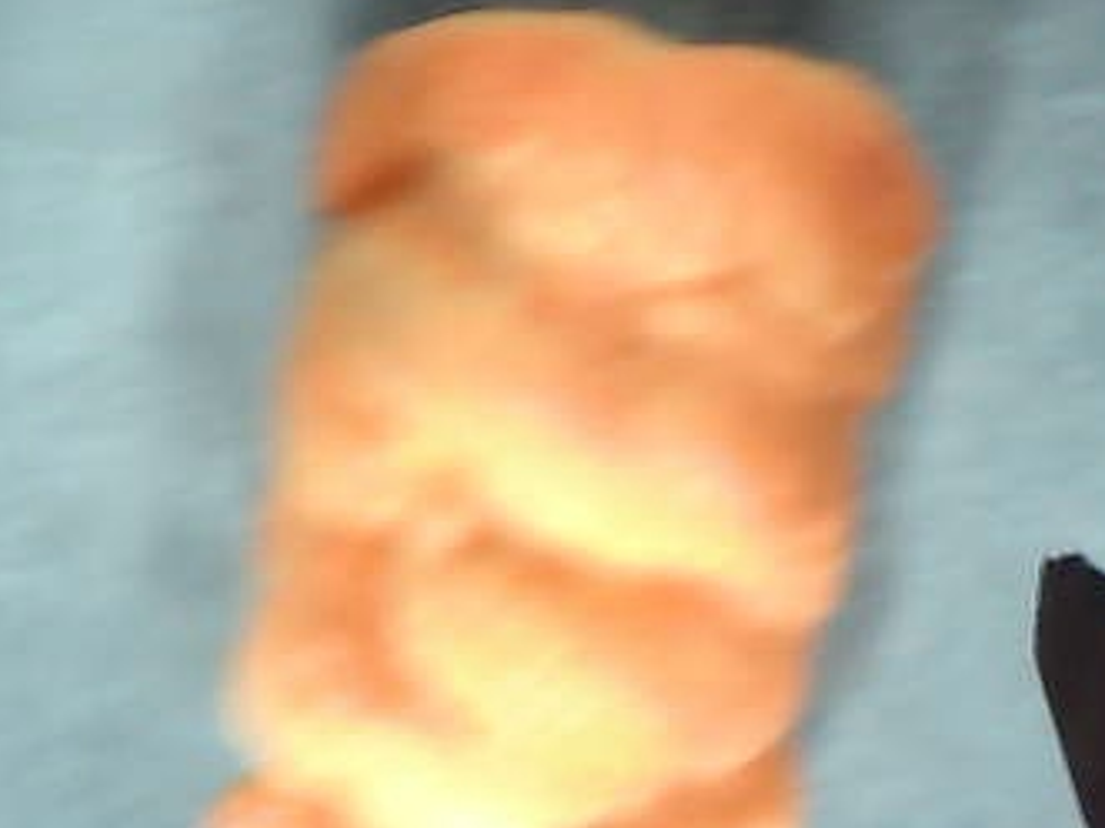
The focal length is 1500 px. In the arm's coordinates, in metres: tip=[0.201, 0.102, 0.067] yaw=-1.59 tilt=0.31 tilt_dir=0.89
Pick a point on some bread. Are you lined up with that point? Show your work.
Bread: pixel (555, 559)
Spot straight below the gripper: (507, 584)
Error right in the image ≈ 0.004 m
Error up in the image ≈ 0.002 m
Image right, in the arm's axes = (cos(yaw), sin(yaw)) = (cos(-1.59), sin(-1.59)) = (-0.019, -1.000)
Image up, in the arm's axes = (-sin(yaw), cos(yaw)) = (1.000, -0.019)
Move = error right · image right + error up · image up = 0.004 · (-0.019, -1.000) + 0.002 · (1.000, -0.019) = (0.002, -0.004) m
Target = tip + move = (0.201, 0.102) + (0.002, -0.004) = (0.203, 0.098) m
Length of the move = √(0.002² + (-0.004)²) = 0.004 m
Lined up (within 0.02 m)? 0.004 < 0.02, so yes
